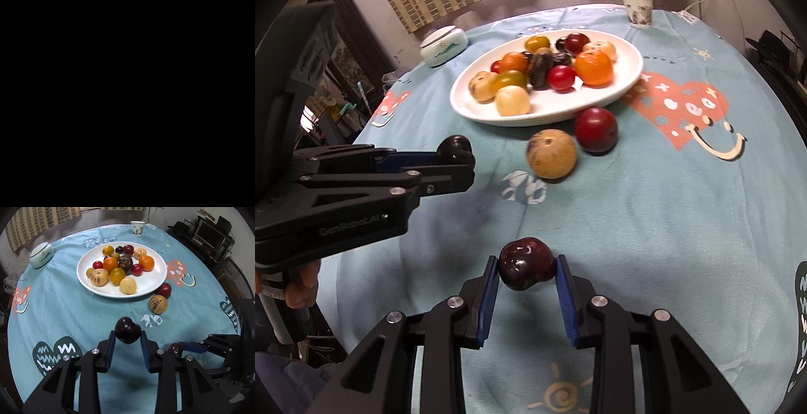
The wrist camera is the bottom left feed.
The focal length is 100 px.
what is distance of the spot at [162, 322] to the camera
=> 20.9cm
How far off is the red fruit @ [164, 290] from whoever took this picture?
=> 21.5cm
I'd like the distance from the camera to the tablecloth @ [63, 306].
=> 20.8cm
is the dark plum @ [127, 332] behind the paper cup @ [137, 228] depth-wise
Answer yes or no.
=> No
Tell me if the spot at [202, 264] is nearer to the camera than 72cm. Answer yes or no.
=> Yes
